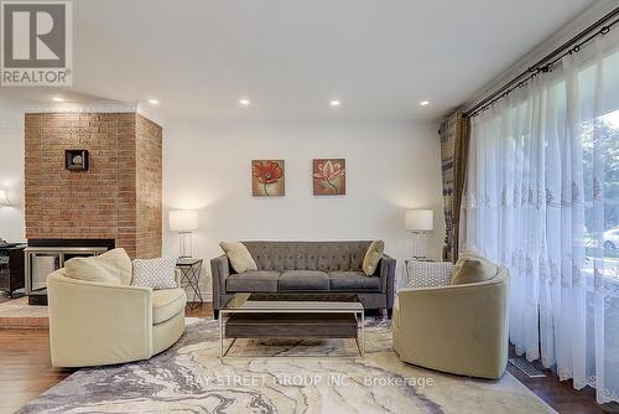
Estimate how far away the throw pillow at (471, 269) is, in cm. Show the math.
Endpoints: (452, 273), (498, 268)
True size ≈ 36.9 cm
Size in the image = √((498 − 452)² + (273 − 268)²) = 46 px
Focal length ≈ 350 px
Depth = focal length × true size ÷ size in the image = 350 × 36.9 ÷ 46 = 280.8 cm
